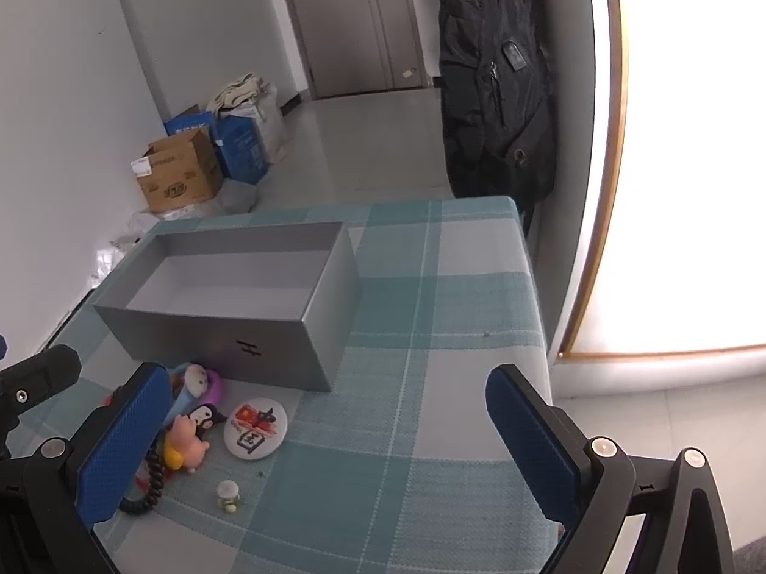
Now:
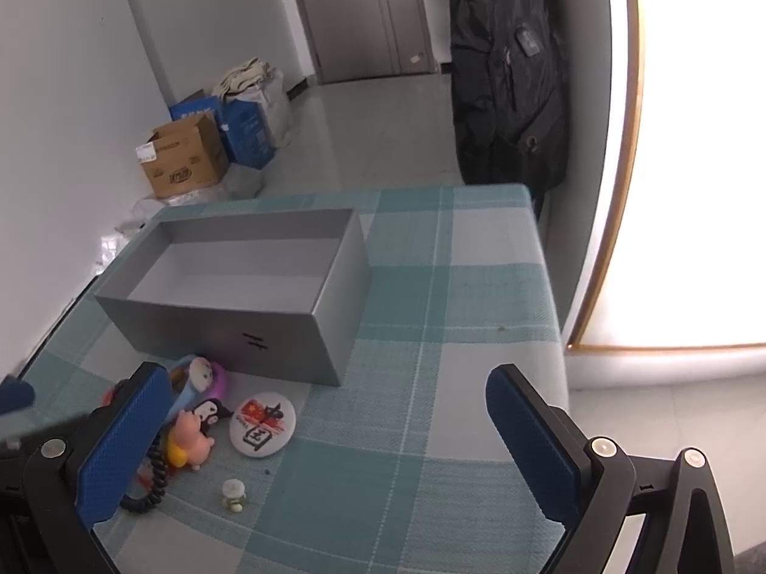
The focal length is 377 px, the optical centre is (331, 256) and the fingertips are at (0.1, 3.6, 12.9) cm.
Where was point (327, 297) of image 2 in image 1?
[316, 305]
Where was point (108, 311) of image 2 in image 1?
[107, 320]
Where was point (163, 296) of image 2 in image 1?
[159, 305]
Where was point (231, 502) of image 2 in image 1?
[225, 502]
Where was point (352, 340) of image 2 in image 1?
[343, 347]
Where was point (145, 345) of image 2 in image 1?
[142, 354]
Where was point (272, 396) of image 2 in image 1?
[265, 401]
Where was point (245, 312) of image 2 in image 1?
[238, 320]
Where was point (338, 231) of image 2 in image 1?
[327, 244]
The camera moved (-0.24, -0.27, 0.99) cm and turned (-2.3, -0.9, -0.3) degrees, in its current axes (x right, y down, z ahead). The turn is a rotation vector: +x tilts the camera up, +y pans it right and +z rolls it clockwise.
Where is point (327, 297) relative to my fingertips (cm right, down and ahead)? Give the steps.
Same point in image 1: (316, 305)
Lens distortion: small
With the camera's turn undone = (316, 305) rotated by (2.3, 0.9, 0.3) degrees = (322, 290)
Shift in y = 290 − 297 = -7 px, too small to triangulate
Depth by eye ≈ 19.2 cm
Right of the camera = (x − centre x) × depth / focal length = (327 − 331) × 19.2 / 377 = -0.2 cm
Down from the camera = (y − centre y) × depth / focal length = (297 − 256) × 19.2 / 377 = 2.1 cm
Offset = (right, down, depth) − fingertips = (-0.2, 2.1, 19.2) − (0.1, 3.6, 12.9) = (-0.3, -1.5, 6.3) cm
Between the fingers? no
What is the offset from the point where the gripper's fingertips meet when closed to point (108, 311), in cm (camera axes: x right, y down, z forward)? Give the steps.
Same point in image 1: (107, 320)
Lens distortion: too large to triangulate
Depth by eye ≈ 24.4 cm
Right of the camera ≈ -16.6 cm
Down from the camera ≈ 4.1 cm
Offset = (right, down, depth) − fingertips = (-16.6, 4.1, 24.4) − (0.1, 3.6, 12.9) = (-16.7, 0.5, 11.5) cm
Between the fingers? no
